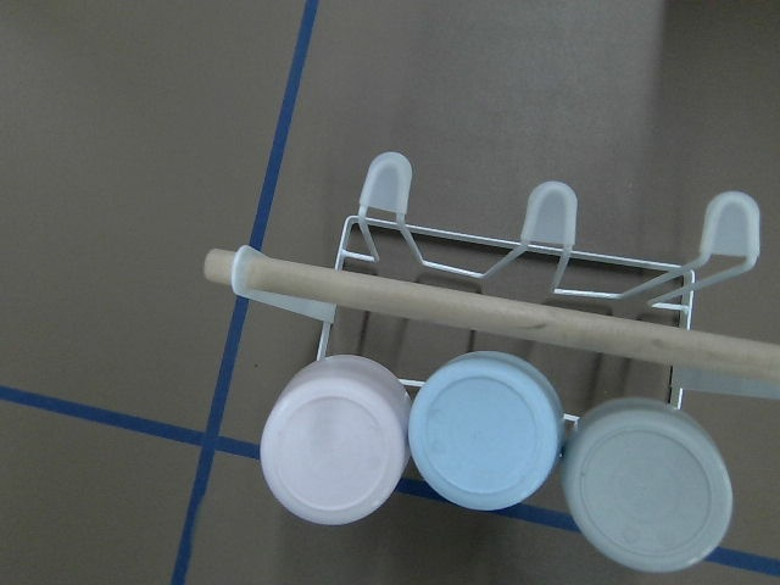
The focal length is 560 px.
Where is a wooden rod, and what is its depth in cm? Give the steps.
Pixel: (662, 344)
Edge pixels: (512, 336), (518, 301)
Span in pixels = sqrt((518 - 512)^2 + (336 - 301)^2) = 36 px
True span: about 1.3 cm
Distance from the camera = focal length * true span / span in pixels = 560 * 1.3 / 36 = 20.2 cm
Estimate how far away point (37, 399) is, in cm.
41.0
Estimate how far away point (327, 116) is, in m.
0.41
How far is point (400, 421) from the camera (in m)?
0.22
